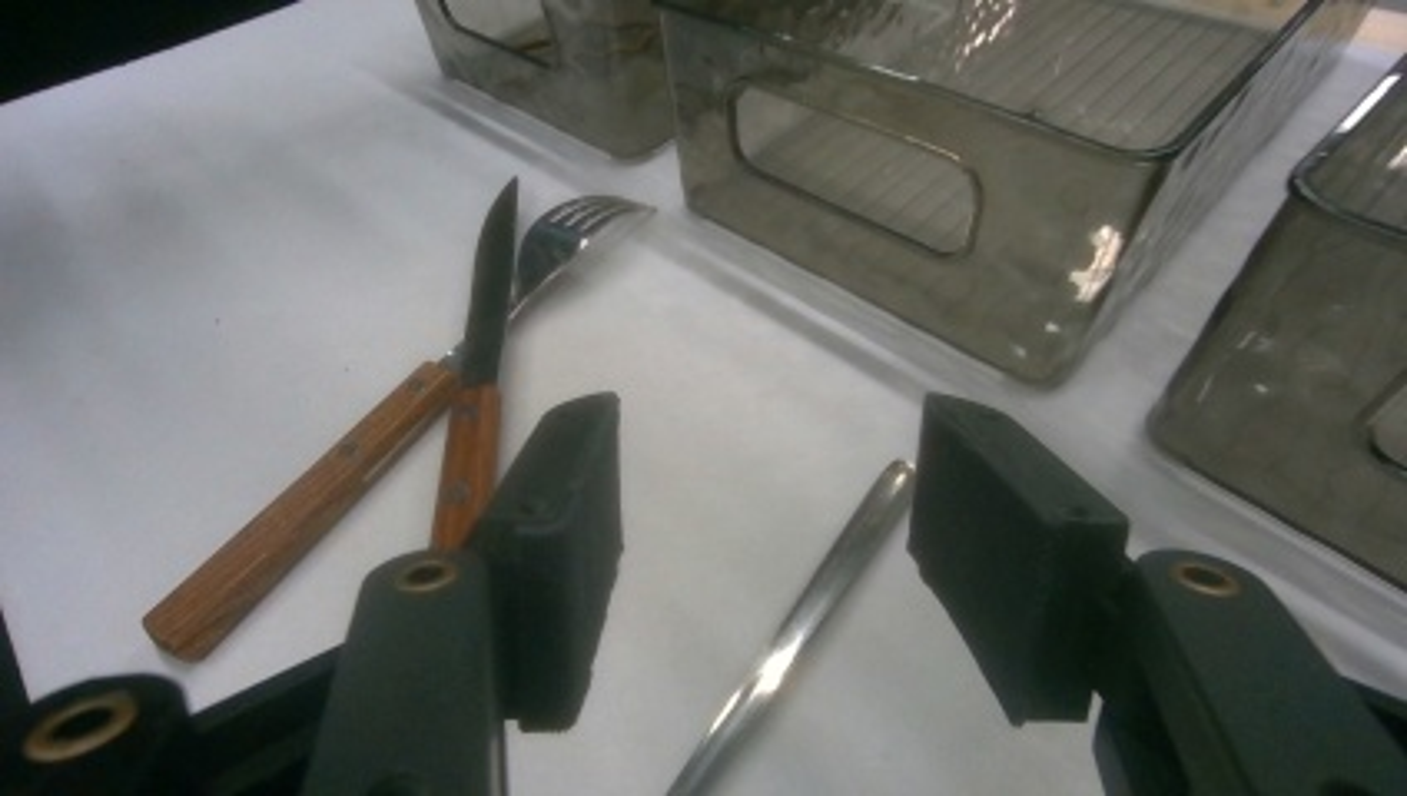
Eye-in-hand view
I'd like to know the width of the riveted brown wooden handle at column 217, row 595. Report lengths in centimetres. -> 1.6 cm.
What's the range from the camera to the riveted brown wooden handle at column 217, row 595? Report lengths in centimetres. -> 17.5 cm.
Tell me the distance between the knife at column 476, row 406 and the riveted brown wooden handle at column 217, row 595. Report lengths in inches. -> 3.0 in.
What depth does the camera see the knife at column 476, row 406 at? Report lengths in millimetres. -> 204 mm.
